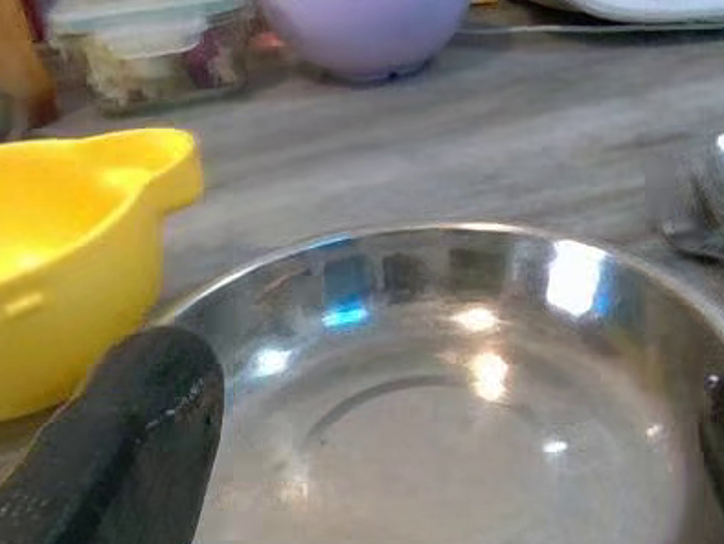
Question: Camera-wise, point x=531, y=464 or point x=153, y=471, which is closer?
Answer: point x=153, y=471

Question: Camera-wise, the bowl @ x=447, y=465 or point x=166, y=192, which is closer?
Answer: bowl @ x=447, y=465

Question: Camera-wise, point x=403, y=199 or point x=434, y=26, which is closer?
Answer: point x=403, y=199

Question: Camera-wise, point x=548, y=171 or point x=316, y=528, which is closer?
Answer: point x=316, y=528

